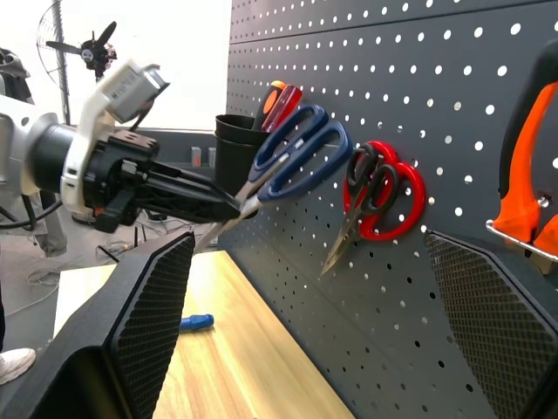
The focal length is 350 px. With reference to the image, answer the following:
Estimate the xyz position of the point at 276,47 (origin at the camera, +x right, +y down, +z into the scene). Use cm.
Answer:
(0.3, -23.2, 49.1)

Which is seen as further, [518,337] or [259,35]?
[259,35]

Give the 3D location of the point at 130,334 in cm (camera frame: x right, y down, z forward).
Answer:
(-2.7, 2.3, 6.4)

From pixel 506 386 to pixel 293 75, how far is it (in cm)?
44.2

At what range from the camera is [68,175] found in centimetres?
23.4

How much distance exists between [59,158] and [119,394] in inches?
9.02

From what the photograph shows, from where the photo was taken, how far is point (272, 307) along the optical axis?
0.575 meters

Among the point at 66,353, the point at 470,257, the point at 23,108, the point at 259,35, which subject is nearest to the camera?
the point at 66,353

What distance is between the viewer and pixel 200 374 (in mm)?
410

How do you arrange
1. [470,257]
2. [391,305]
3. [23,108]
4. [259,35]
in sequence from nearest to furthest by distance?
[470,257], [23,108], [391,305], [259,35]

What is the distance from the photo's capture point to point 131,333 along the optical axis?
64mm

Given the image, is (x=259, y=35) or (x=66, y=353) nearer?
(x=66, y=353)

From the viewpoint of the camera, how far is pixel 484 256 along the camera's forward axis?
7.8 cm

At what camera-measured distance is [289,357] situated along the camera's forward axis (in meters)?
0.443

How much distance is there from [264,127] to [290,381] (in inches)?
12.23

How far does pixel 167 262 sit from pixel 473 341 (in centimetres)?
7.6

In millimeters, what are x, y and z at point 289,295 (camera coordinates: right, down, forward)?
(23, 135, 535)

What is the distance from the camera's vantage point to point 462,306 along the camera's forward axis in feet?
0.282

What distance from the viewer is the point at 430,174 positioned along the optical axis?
268 mm

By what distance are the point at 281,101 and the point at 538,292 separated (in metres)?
0.378

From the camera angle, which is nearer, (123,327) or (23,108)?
(123,327)

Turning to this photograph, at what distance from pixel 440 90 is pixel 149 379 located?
265 mm

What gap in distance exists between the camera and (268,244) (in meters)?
0.578
